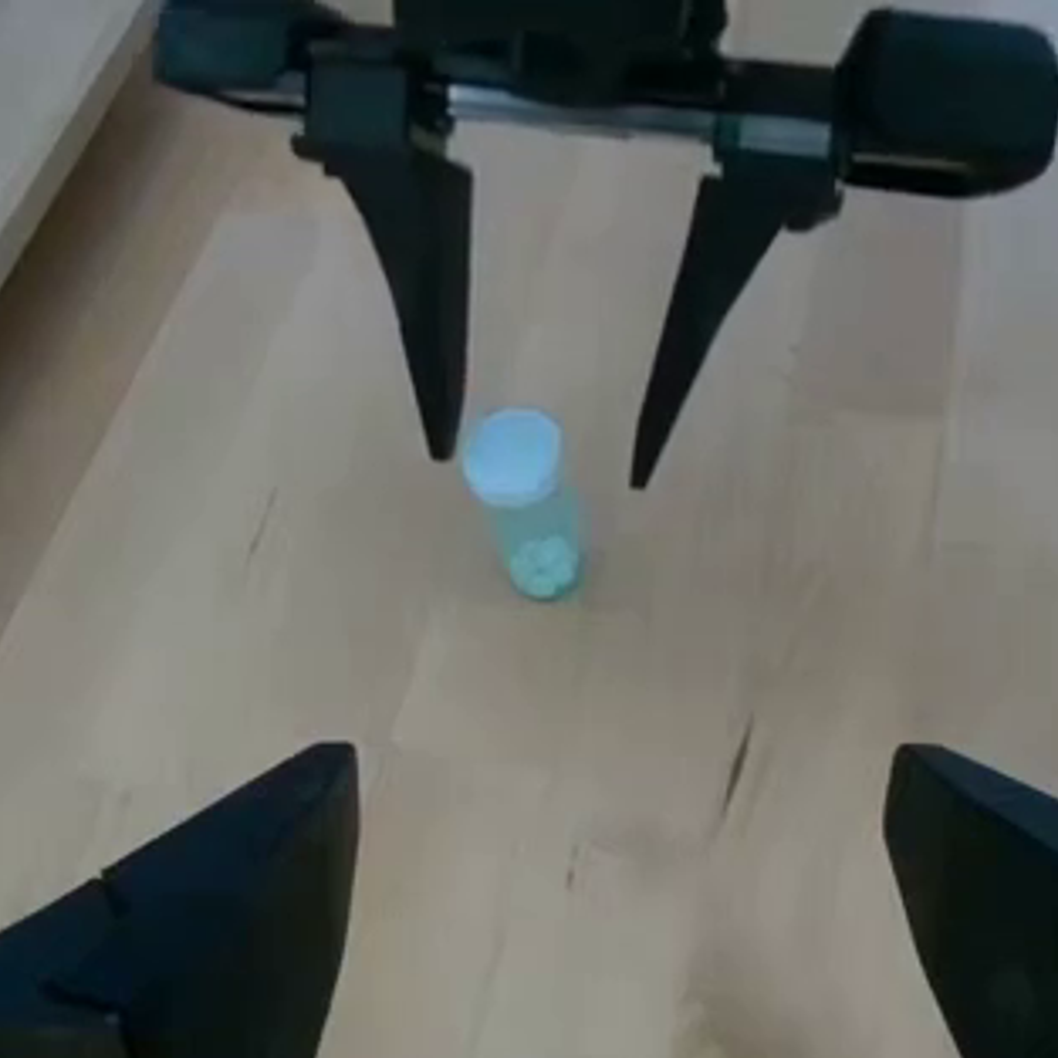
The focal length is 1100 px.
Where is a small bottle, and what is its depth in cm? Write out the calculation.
Location: (515, 451)
Opposite edges: (488, 514), (573, 494)
Span in pixels = √((573 − 488)² + (514 − 494)²) = 87 px
Real span ≈ 2.4 cm
Depth = focal length × real span / span in pixels = 1100 × 2.4 / 87 = 30.3 cm
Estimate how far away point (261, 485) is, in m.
0.370
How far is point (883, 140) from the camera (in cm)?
21.4
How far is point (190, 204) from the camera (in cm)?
44.7
